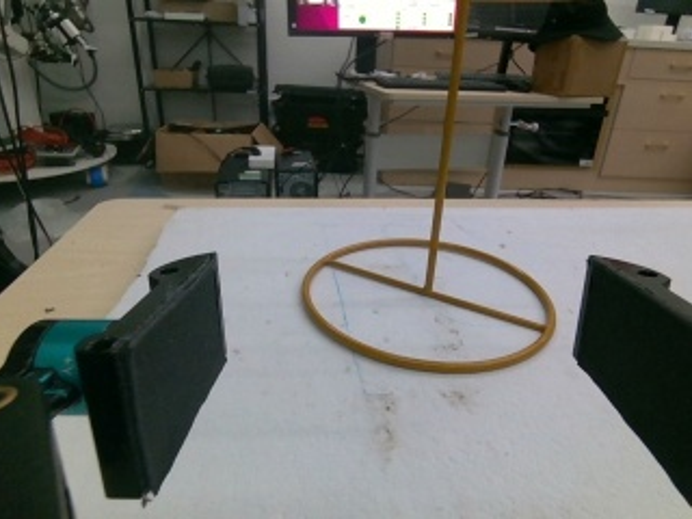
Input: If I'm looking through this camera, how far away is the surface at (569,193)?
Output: Approximately 2.85 metres
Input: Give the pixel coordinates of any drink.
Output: No drink in view
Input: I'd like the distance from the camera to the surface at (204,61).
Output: Approximately 3.11 metres
